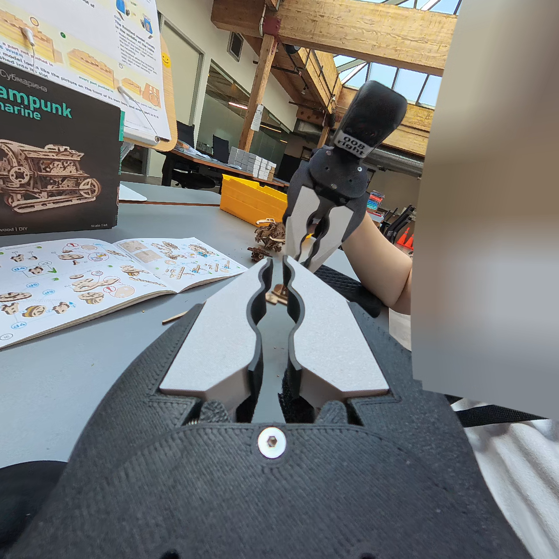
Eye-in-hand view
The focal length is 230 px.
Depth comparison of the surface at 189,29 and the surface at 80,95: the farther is the surface at 189,29.
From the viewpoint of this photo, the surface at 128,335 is 0.211 metres away.
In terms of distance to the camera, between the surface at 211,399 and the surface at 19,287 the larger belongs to the surface at 19,287.
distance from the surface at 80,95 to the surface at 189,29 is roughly 5.781 metres
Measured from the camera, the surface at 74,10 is 0.367 metres away.
